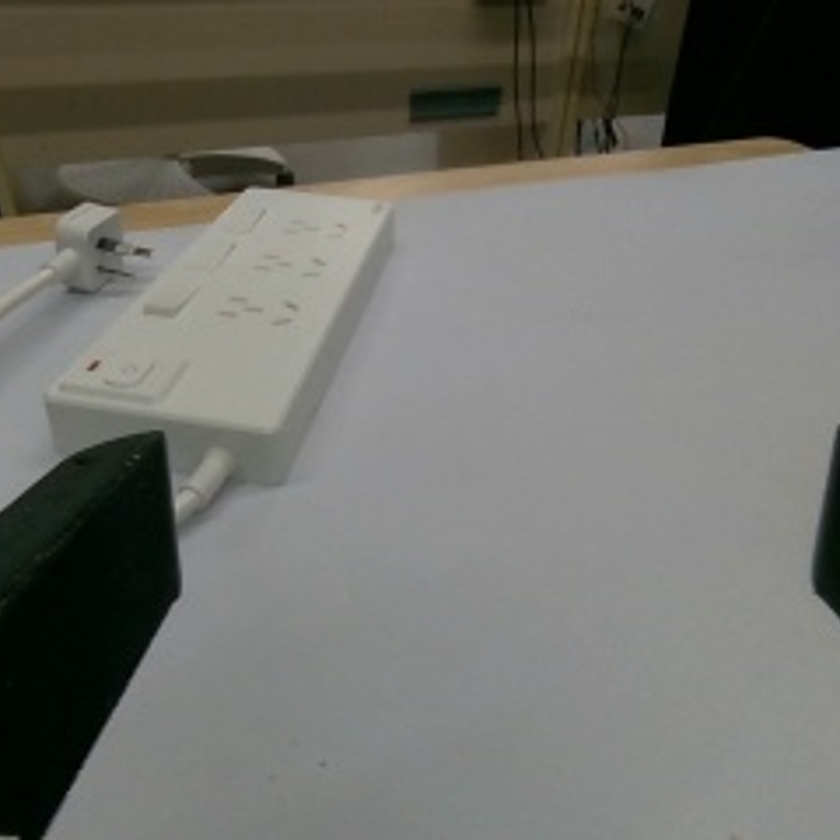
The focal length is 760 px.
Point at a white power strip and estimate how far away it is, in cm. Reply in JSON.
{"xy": [229, 334], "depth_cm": 30.4}
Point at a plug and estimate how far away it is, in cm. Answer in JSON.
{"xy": [92, 246], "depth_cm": 36.2}
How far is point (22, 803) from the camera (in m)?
0.066
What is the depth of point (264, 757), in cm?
19.1
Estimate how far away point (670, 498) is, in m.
0.276
